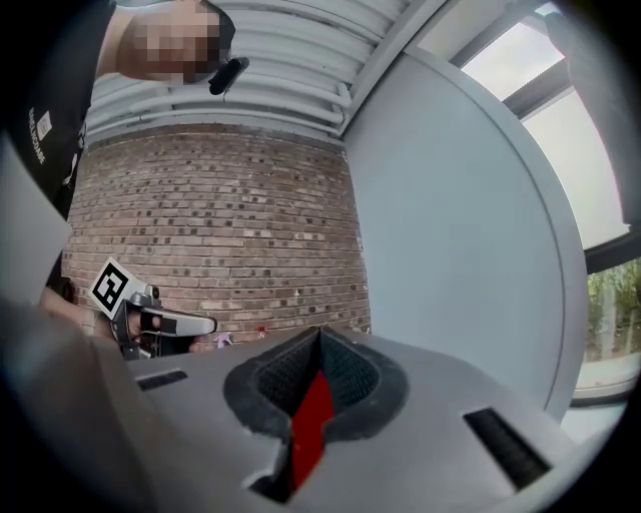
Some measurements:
[request] Depth of the spot at pixel (400,127) from the viewer (centimetres)?
[reply] 74.5 cm
[request] what is distance between the spot at pixel (405,338) and the spot at pixel (457,307)
In centimetres, please.
[reply] 36.2 cm
[request] What's the distance from my viewpoint to the spot at pixel (457,307) (centimetres)?
[reply] 50.2 cm
[request] Estimate how far from the lens the spot at pixel (326,282) is. In centimetres, please.
[reply] 96.8 cm
[request] What's the depth to the spot at pixel (250,134) (centimetres)?
[reply] 100.3 cm
